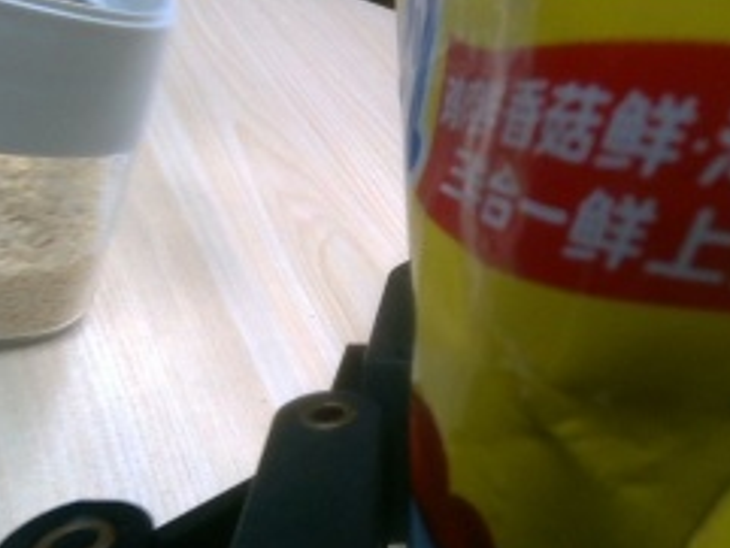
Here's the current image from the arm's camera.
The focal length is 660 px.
Input: How much distance separates the camera from the surface at (240, 228)? I need it in centimetres.
Output: 29.0 centimeters
Input: If you measured from the camera, would the surface at (65, 140) or the surface at (213, 370) be closer?
Output: the surface at (65, 140)
Input: What's the range from the camera to the surface at (7, 228)? I need it in centimetres.
Output: 18.5 centimeters
Input: Find how much deeper the surface at (322, 337) is than the surface at (368, 461) in this image. I need it in centimetres.
Output: 18.6 centimeters
Input: So how far is the surface at (301, 283) from the surface at (368, 461)? I need it in centimetres.
Output: 20.8 centimeters
Input: What distance separates the surface at (301, 283) from the camera? I need it in centimetres.
Output: 27.9 centimeters
